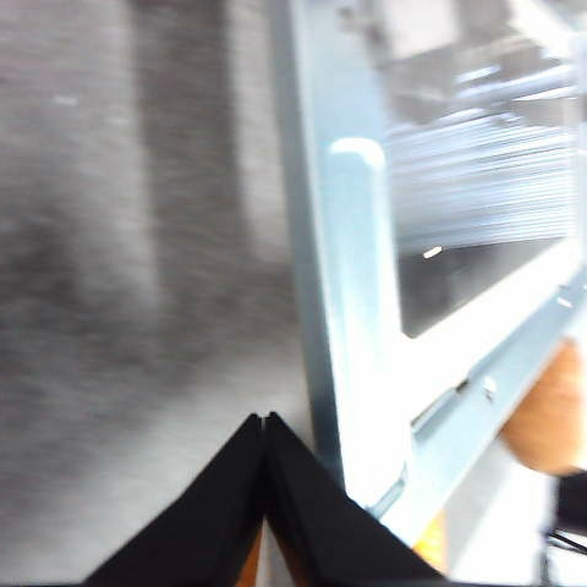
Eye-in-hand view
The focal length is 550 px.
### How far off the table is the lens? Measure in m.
About 0.101m

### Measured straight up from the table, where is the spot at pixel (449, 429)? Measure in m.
About 0.051m

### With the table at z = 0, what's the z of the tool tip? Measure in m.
About 0.028m

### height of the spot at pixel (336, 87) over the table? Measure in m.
About 0.044m

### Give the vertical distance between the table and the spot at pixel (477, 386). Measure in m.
About 0.049m

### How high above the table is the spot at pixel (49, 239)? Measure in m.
About 0.000m

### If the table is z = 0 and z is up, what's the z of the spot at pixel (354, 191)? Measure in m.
About 0.046m

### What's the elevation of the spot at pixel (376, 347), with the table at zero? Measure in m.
About 0.049m

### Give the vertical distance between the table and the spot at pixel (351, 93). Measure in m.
About 0.044m

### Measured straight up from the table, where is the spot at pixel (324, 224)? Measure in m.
About 0.045m

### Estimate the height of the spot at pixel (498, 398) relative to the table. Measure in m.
About 0.053m

